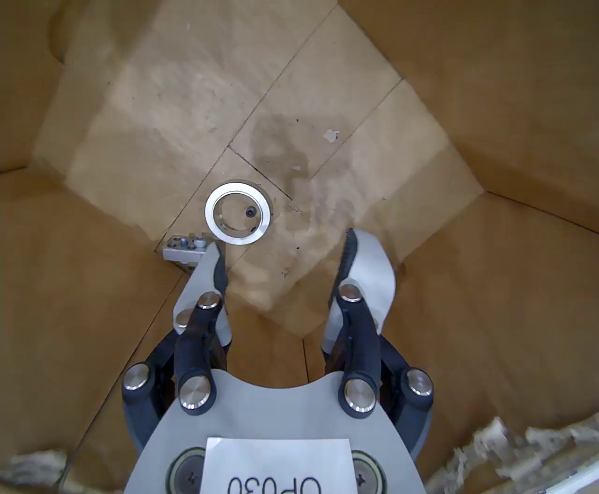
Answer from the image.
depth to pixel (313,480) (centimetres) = 10.8
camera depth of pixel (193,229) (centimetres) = 67.9
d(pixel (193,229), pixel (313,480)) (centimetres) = 66.3
